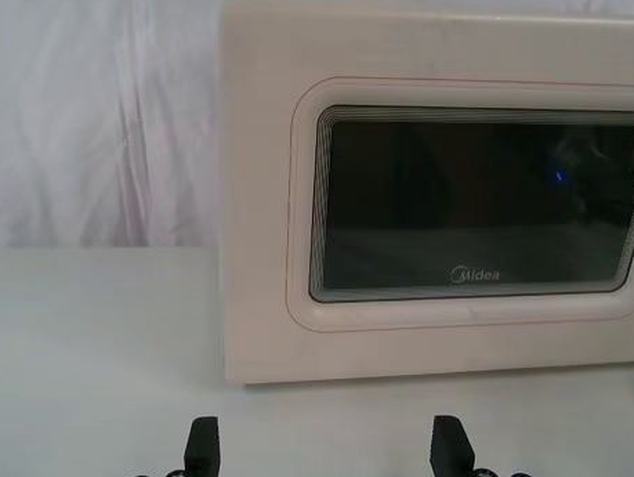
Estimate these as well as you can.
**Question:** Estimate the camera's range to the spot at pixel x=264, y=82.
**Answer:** about 28.8 cm

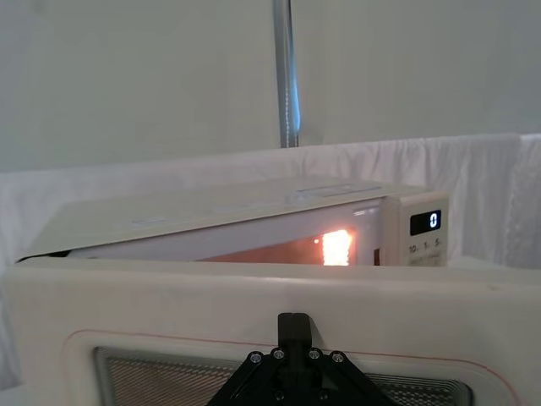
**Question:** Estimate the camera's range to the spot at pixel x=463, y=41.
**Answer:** about 117.0 cm

